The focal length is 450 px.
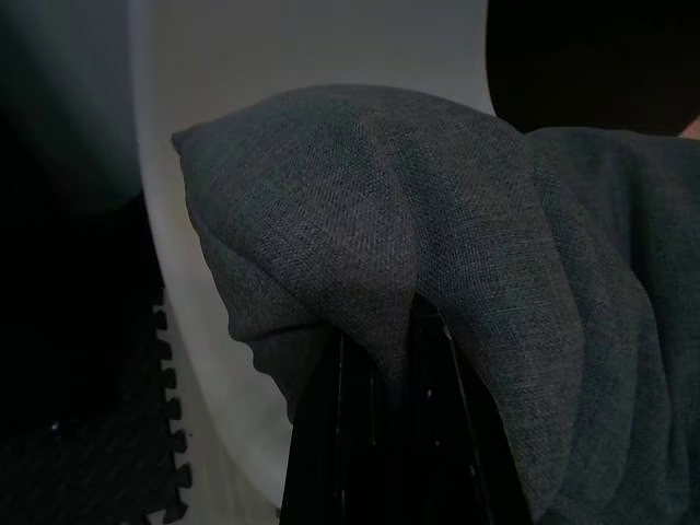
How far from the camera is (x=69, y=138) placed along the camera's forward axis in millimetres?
765

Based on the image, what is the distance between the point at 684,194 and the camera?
152mm

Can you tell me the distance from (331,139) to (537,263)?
0.056 meters

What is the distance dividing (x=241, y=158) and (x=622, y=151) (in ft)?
0.466

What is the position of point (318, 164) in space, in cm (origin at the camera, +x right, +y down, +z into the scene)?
(-0.8, -2.2, 10.3)

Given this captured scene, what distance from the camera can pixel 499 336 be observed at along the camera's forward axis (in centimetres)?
9.4

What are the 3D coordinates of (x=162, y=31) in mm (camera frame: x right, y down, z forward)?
(-140, -168, 323)

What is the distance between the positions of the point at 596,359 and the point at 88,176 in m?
0.905

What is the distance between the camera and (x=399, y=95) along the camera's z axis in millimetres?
134

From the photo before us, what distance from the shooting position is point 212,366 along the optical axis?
33.0 centimetres

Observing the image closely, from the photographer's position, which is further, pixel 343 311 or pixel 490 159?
pixel 490 159

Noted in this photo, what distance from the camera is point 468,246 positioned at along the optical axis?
9.9 centimetres

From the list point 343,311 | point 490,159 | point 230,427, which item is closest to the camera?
point 343,311

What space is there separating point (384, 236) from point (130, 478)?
2.030ft

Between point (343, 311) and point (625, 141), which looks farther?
point (625, 141)

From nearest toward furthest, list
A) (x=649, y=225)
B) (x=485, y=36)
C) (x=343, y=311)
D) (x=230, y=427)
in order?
(x=343, y=311) < (x=649, y=225) < (x=230, y=427) < (x=485, y=36)

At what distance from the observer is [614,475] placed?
10.7 centimetres

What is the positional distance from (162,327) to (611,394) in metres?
0.650

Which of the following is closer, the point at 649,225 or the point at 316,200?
the point at 316,200

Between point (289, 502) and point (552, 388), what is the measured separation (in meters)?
0.059

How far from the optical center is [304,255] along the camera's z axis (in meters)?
0.089

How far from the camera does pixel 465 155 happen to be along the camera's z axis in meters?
0.113

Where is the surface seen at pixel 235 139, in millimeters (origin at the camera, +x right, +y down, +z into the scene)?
(-33, -34, 125)
